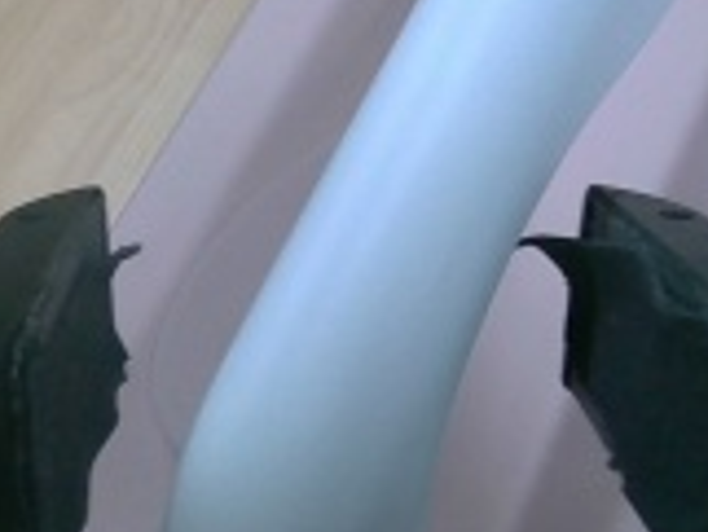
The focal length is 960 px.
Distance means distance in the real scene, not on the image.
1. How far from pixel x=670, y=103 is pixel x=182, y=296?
4.0 inches
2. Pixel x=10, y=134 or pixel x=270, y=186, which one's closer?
Pixel x=270, y=186
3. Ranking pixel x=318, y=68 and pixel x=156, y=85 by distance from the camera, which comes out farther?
Pixel x=156, y=85
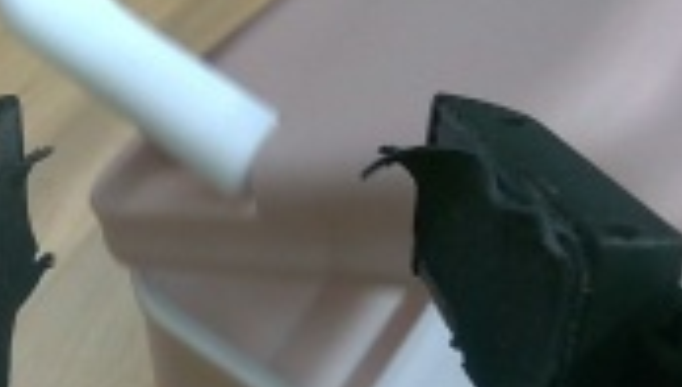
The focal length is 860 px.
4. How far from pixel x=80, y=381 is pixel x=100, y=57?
8.5 inches
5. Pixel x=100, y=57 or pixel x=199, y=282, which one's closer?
Pixel x=100, y=57
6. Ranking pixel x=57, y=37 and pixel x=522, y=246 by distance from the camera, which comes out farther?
Pixel x=57, y=37
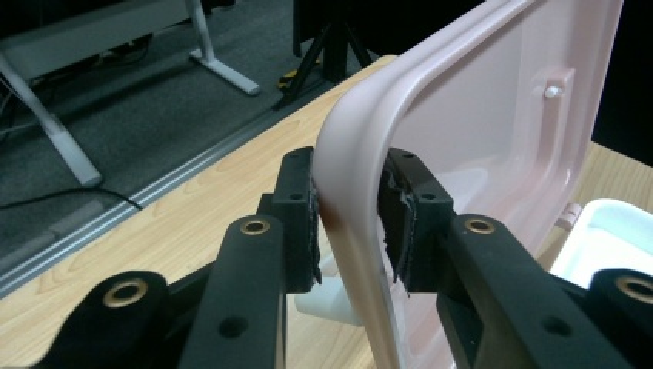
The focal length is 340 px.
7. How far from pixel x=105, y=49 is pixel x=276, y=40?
35.4 inches
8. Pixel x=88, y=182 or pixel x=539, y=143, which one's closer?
Pixel x=539, y=143
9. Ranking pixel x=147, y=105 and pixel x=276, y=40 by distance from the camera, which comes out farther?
Pixel x=276, y=40
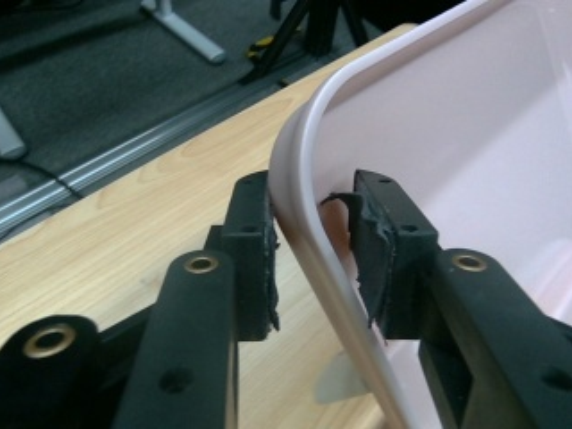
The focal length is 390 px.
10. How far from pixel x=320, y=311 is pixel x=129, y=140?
45.3 inches
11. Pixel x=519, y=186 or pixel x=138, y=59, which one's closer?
Pixel x=519, y=186
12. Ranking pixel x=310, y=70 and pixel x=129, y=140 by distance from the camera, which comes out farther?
Pixel x=310, y=70
